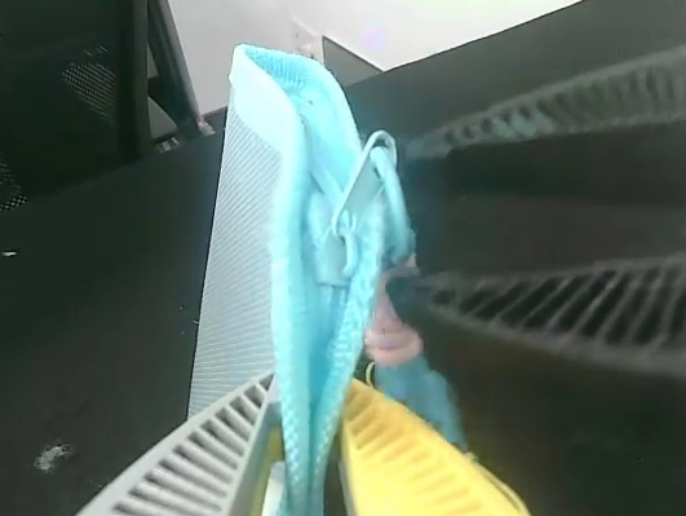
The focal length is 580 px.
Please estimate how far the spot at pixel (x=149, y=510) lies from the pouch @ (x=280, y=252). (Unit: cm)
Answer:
About 5.1 cm, straight-line.
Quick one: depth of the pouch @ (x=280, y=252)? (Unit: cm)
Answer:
That's 11.6 cm.
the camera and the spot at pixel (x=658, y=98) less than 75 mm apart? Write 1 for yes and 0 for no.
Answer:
0
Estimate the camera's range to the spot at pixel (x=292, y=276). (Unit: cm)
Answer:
It's about 11.5 cm away.
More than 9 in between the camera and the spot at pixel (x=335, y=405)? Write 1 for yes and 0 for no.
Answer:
0
